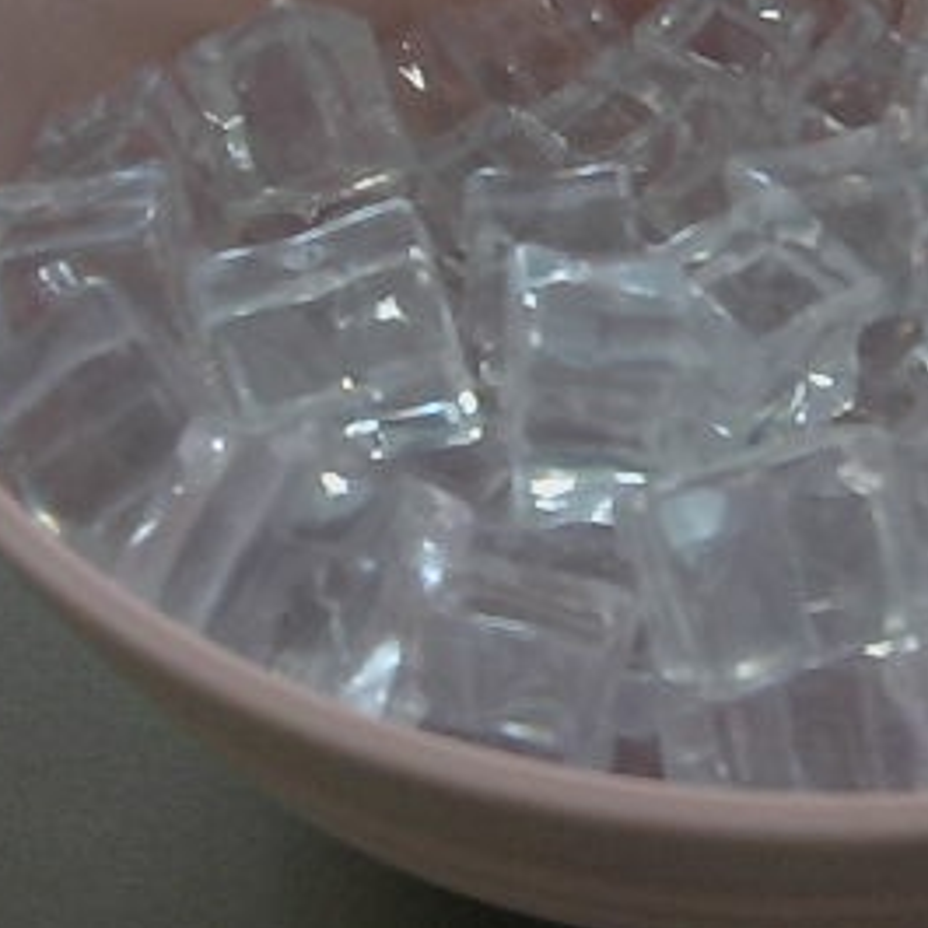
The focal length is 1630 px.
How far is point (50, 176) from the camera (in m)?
0.205
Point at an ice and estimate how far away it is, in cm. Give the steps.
Location: (327, 327)
Opposite edges: (230, 382), (451, 314)
Size in pixels = sqrt((451 - 230)^2 + (382 - 314)^2) = 231 px
Real size: about 2.7 cm
Distance = focal length * real size / size in pixels = 1630 * 2.7 / 231 = 19.1 cm
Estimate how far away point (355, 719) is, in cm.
12.3
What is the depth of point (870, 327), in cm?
20.3
